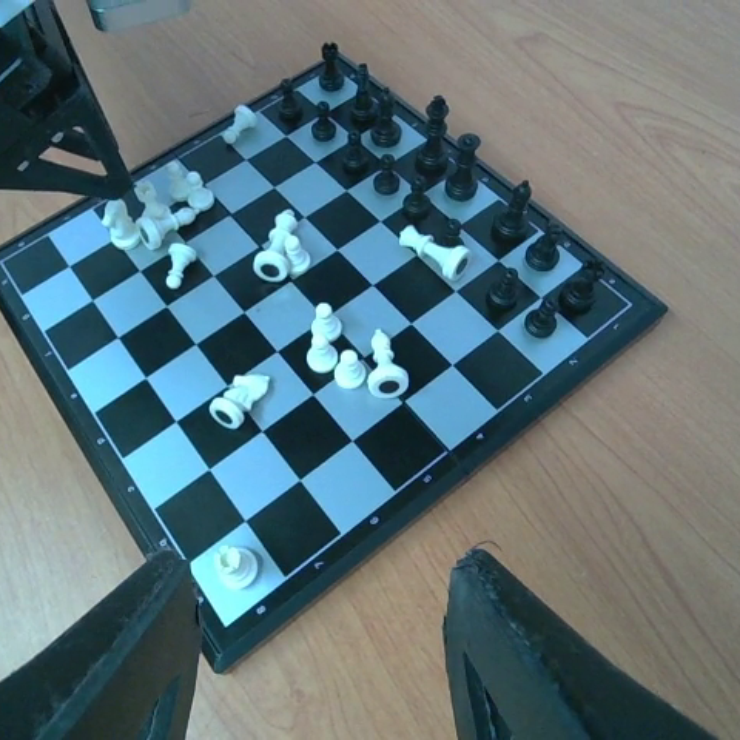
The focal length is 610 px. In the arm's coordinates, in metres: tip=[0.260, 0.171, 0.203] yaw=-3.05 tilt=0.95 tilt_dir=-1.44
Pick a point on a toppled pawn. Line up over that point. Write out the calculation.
Toppled pawn: at (228, 409)
Going straight down, the gripper lands at: (348, 654)
Error right in the image: about -0.055 m
Error up in the image: about 0.104 m
Image right, in the arm's axes = (cos(yaw), sin(yaw)) = (cos(-3.05), sin(-3.05)) = (-0.996, -0.091)
Image up, in the arm's axes = (-sin(yaw), cos(yaw)) = (0.091, -0.996)
Move = error right * image right + error up * image up = -0.055 * (-0.996, -0.091) + 0.104 * (0.091, -0.996) = (0.064, -0.099) m
Goal = tip + move = (0.260, 0.171) + (0.064, -0.099) = (0.324, 0.072) m
Distance to move = sqrt(0.064^2 + (-0.099)^2) = 0.118 m
Lined up before moving (within 0.02 m)? 0.118 >= 0.02, so no
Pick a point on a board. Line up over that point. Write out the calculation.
Board: at (329, 469)
Going straight down, the gripper lands at: (348, 654)
Error right in the image: about -0.007 m
Error up in the image: about 0.080 m
Image right, in the arm's axes = (cos(yaw), sin(yaw)) = (cos(-3.05), sin(-3.05)) = (-0.996, -0.091)
Image up, in the arm's axes = (-sin(yaw), cos(yaw)) = (0.091, -0.996)
Move = error right * image right + error up * image up = -0.007 * (-0.996, -0.091) + 0.080 * (0.091, -0.996) = (0.014, -0.079) m
Goal = tip + move = (0.260, 0.171) + (0.014, -0.079) = (0.274, 0.092) m
Distance to move = sqrt(0.014^2 + (-0.079)^2) = 0.080 m
Lined up before moving (within 0.02 m)? 0.080 >= 0.02, so no
